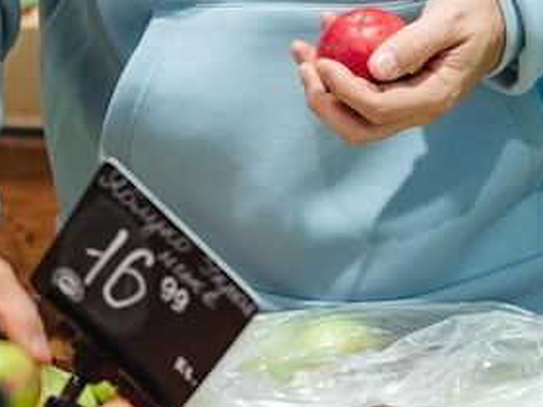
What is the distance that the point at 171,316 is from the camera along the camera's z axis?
1.20 metres

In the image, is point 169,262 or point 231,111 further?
point 231,111

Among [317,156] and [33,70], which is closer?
[317,156]

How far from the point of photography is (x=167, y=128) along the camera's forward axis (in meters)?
1.70

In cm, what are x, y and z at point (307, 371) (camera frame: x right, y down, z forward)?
(3, 15, 154)

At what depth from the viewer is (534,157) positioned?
174 cm

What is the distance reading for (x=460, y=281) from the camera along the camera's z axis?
5.79ft

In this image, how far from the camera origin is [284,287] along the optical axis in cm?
178

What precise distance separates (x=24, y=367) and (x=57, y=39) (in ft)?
2.18

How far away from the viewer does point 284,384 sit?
151 centimetres

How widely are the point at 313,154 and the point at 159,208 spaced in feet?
1.72

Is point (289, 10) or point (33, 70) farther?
point (33, 70)

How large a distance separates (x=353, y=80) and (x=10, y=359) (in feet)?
1.27

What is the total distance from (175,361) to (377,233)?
54 centimetres

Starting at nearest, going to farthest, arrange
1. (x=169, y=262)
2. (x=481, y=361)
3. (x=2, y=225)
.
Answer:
(x=169, y=262), (x=481, y=361), (x=2, y=225)

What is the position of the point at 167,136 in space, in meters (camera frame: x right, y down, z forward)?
(-0.10, -0.07, 1.70)

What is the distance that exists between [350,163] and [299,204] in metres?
0.07

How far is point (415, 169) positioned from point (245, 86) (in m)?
0.19

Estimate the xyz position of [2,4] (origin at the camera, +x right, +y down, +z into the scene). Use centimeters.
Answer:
(-28, -21, 179)

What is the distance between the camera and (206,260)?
119 cm

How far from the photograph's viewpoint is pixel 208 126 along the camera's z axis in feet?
5.55

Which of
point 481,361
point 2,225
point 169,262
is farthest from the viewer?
point 2,225

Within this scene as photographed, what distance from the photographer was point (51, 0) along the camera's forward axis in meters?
1.90
